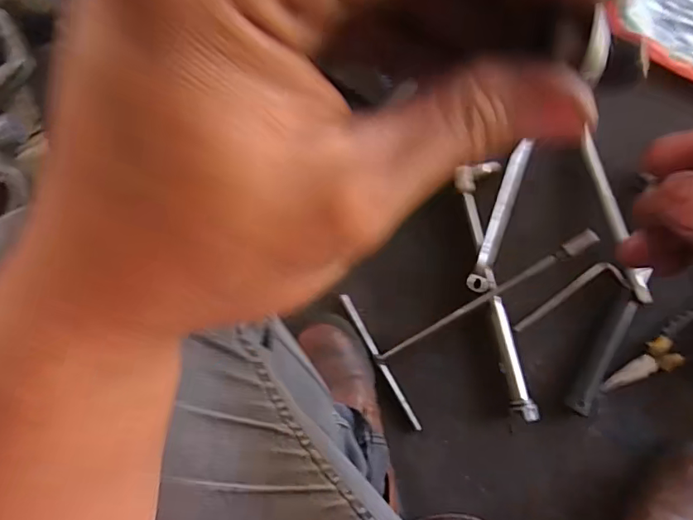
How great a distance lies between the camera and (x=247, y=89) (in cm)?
9.0

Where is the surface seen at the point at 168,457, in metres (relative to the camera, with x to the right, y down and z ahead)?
(-0.083, 0.093, 0.242)

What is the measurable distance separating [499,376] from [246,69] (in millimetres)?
579

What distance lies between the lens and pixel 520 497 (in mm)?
601

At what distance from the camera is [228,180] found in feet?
0.311

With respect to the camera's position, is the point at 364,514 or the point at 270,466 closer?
the point at 270,466

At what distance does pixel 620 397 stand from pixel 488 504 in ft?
0.692

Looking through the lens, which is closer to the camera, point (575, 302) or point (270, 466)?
point (270, 466)

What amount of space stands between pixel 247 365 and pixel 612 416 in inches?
19.67

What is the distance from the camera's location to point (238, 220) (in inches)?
3.88

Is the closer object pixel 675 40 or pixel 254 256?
pixel 254 256

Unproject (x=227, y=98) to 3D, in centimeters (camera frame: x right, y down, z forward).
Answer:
(-2.1, -2.8, 8.9)

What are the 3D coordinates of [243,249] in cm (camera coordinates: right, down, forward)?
(-2.1, -0.2, 10.3)

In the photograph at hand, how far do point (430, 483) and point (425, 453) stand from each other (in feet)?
0.125

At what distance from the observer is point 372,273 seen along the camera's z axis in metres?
0.662

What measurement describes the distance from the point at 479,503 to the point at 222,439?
470 millimetres

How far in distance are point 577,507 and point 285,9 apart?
676mm

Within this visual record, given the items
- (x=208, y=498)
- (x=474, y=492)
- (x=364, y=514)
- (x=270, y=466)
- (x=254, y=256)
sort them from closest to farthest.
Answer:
(x=254, y=256)
(x=208, y=498)
(x=270, y=466)
(x=364, y=514)
(x=474, y=492)

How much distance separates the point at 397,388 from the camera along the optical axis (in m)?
0.632

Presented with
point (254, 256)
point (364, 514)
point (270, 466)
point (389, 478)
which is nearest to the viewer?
point (254, 256)

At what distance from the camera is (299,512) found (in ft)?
0.931

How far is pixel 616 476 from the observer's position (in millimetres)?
578

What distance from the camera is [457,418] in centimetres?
61.9
